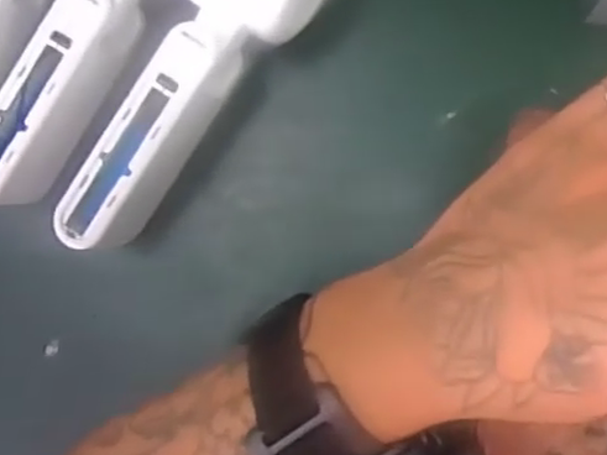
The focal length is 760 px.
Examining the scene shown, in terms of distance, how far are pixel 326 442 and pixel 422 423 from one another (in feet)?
0.101

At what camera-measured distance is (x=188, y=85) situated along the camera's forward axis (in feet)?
1.016

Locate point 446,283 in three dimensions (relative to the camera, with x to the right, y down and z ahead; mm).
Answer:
(47, 17, 245)

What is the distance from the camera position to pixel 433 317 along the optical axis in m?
0.245

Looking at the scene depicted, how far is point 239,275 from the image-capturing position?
1.166ft

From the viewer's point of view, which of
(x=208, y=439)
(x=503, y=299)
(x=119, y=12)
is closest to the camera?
(x=503, y=299)

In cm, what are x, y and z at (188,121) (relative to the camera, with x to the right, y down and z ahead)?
(-4.6, -4.5, 32.2)

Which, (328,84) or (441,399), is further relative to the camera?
(328,84)

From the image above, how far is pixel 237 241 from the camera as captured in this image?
13.87 inches

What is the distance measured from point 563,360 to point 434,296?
45 millimetres

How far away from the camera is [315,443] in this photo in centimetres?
25.4

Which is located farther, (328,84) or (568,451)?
(328,84)

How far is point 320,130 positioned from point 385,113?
3.1cm

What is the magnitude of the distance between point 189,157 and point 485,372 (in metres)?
0.164

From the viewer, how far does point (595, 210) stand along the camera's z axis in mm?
223

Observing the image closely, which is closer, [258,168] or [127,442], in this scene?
[127,442]

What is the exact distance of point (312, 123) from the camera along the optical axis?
345mm

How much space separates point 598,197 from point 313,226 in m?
0.154

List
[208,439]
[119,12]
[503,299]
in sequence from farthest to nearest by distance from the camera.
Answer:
[119,12], [208,439], [503,299]

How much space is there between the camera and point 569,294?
0.220 m

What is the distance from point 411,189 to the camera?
1.157ft

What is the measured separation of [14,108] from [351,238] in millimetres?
153

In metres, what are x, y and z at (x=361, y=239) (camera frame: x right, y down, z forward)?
(0.028, 0.004, 0.355)
